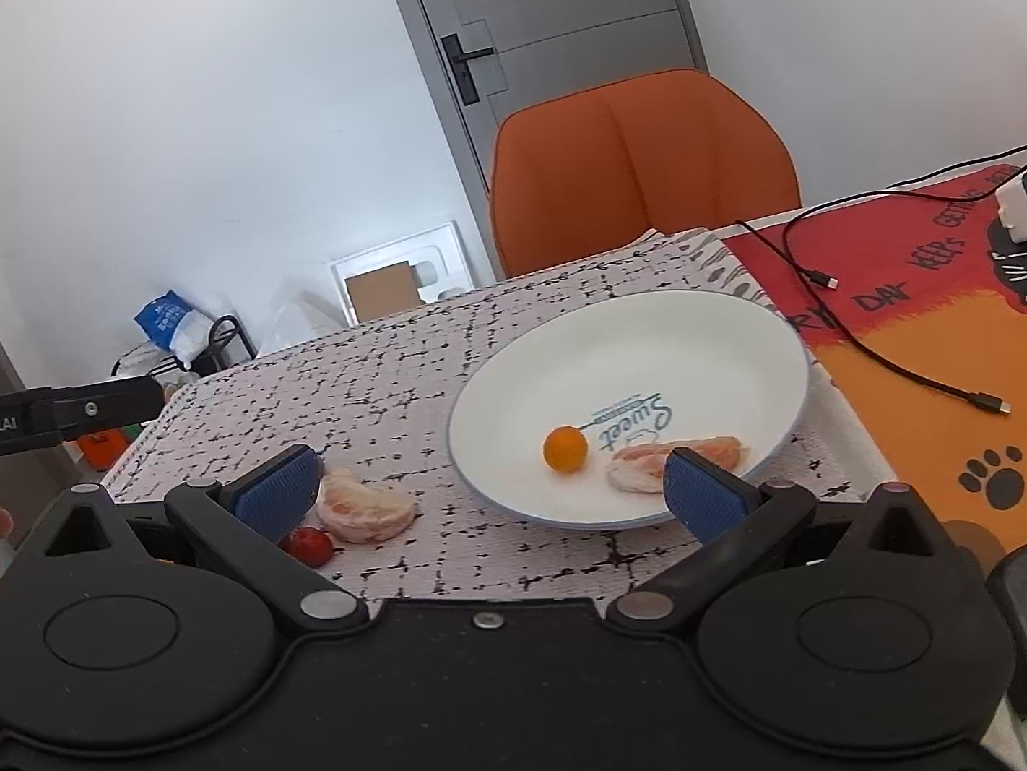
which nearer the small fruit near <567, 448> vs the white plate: the small fruit
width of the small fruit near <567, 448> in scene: 0.9 inches
